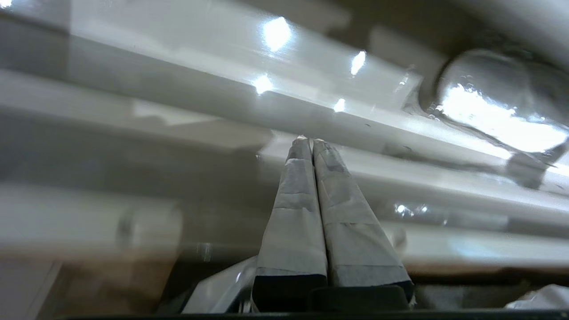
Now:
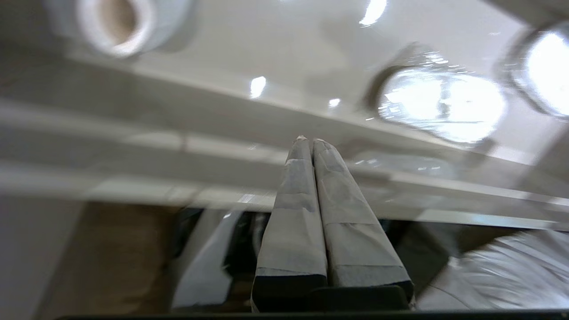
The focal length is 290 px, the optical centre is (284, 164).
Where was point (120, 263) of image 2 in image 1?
out of view
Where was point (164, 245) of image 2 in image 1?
out of view
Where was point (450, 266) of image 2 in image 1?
out of view
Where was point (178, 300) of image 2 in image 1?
out of view
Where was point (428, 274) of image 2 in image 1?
out of view
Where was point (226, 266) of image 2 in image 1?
out of view
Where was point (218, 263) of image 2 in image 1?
out of view
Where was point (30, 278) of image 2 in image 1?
out of view
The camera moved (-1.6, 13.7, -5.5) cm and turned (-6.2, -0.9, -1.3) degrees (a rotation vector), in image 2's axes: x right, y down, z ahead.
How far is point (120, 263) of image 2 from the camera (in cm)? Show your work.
Match in image 1: out of view, so can't triangulate
Estimated depth ≈ 102.4 cm
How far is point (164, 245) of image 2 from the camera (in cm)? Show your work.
Match in image 1: out of view, so can't triangulate
Estimated depth ≈ 105.3 cm
